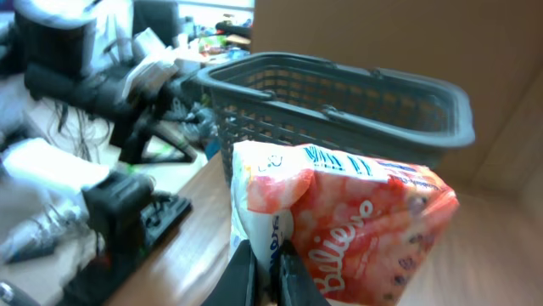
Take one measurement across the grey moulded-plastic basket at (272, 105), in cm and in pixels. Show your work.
True size ≈ 41.6 cm
Edge pixels: (217, 119), (468, 101)
Size in pixels = √((468 - 217)² + (119 - 101)²) = 252 px
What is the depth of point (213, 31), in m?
2.496
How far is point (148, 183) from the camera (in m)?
0.423
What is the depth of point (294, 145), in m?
0.433
